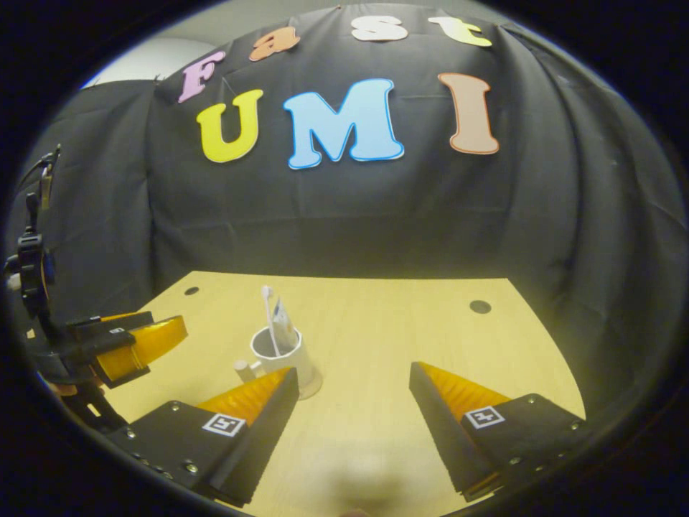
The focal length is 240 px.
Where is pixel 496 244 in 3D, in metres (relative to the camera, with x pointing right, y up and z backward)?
(0.453, 0.051, -0.581)

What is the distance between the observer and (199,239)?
0.852 meters

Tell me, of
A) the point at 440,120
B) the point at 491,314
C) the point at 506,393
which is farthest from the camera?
the point at 440,120

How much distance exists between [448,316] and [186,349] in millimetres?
588

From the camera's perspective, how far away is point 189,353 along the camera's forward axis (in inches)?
14.65

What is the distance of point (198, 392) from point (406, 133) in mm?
823

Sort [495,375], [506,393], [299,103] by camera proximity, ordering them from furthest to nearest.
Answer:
[299,103] > [495,375] > [506,393]

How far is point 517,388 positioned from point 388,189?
0.611 m

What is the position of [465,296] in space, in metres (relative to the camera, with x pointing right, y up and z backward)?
(0.301, -0.107, -0.511)

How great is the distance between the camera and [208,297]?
1.983 feet

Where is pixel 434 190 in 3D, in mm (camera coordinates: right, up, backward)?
(247, 214, -578)

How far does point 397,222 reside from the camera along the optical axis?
645 mm

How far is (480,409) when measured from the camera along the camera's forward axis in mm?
67

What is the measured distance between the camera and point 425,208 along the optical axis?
605 millimetres

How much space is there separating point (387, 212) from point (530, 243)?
1.528 ft

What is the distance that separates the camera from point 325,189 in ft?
2.187

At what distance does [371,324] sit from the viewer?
0.462 meters

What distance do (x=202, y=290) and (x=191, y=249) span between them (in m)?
0.367

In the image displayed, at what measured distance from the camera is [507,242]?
56.5 cm

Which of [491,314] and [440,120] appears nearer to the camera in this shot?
[491,314]

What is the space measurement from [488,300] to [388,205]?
0.398 metres

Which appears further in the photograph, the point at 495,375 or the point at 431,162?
the point at 431,162

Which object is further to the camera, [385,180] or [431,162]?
[385,180]
